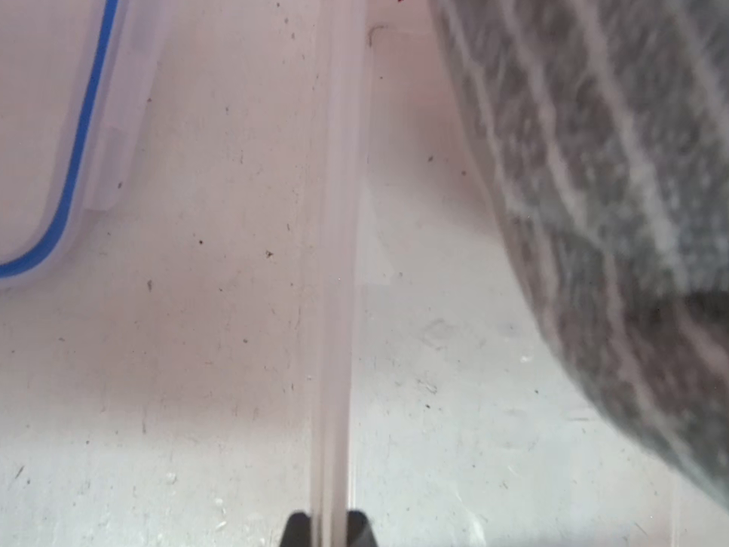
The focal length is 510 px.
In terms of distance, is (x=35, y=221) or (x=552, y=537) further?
(x=552, y=537)

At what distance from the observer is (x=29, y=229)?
0.434 feet

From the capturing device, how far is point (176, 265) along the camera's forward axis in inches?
5.70

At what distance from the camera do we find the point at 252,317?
0.152 m

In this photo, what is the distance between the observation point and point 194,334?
0.481 ft

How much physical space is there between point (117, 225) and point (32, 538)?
8.4 centimetres

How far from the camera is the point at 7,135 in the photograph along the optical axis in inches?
5.15

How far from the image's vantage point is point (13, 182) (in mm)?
131

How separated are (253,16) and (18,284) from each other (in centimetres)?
10.1

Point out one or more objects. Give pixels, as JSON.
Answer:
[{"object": "medium lunch box", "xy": [337, 207]}]

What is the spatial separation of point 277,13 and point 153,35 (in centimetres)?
3.8

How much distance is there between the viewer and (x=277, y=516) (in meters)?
0.154

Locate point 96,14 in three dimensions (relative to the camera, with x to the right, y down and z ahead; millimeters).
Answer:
(-78, -70, 138)

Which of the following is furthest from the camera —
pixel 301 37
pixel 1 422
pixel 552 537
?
pixel 552 537

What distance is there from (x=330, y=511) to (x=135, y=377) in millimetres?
71

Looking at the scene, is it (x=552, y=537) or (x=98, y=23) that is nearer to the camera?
(x=98, y=23)

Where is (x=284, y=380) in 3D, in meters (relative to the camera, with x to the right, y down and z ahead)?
(-0.025, 0.031, 0.155)

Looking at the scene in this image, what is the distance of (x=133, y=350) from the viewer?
0.141 m
